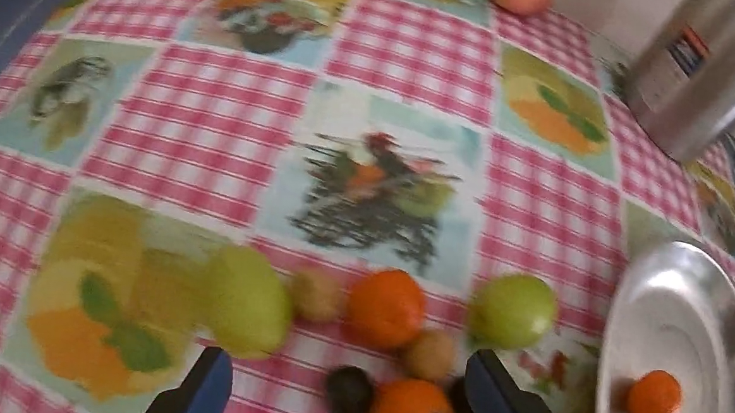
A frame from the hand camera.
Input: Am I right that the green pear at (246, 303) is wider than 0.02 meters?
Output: Yes.
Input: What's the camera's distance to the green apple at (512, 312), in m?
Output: 0.170 meters.
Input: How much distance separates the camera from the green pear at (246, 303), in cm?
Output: 15.4 centimeters.
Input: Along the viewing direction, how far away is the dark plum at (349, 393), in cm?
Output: 16.0 centimeters.
